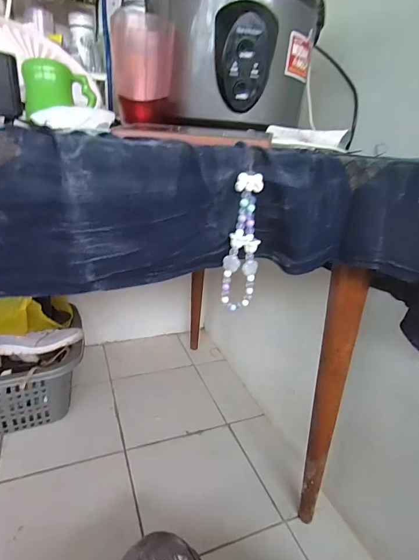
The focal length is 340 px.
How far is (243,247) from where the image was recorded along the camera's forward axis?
0.34 metres

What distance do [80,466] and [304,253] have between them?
2.658ft

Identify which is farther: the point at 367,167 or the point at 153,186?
the point at 367,167

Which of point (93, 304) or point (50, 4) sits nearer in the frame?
point (50, 4)

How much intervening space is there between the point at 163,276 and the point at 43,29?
840mm

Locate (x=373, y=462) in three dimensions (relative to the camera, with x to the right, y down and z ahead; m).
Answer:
(0.321, 0.356, 0.669)

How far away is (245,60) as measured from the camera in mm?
448

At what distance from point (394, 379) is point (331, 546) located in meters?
0.38

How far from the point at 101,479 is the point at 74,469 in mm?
76

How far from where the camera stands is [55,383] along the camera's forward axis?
36.06 inches

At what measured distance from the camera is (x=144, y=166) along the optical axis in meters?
0.28

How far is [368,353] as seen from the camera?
2.208 ft

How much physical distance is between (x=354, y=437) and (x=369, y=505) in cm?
12.7

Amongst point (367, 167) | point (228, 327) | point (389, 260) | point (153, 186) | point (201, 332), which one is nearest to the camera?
point (153, 186)

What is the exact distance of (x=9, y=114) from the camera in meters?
0.34

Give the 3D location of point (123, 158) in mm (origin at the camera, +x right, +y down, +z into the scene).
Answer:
(-68, -97, 273)

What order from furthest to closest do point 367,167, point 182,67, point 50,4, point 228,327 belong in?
point 228,327 → point 50,4 → point 182,67 → point 367,167

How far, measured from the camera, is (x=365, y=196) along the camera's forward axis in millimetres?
382

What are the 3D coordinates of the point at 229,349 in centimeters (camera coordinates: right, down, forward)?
(7.4, 26.0, 128.8)

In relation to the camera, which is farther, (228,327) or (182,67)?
(228,327)

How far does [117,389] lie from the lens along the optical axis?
3.653 ft

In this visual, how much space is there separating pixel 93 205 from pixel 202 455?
80.9 cm

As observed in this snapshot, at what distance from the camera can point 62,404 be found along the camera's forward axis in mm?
962
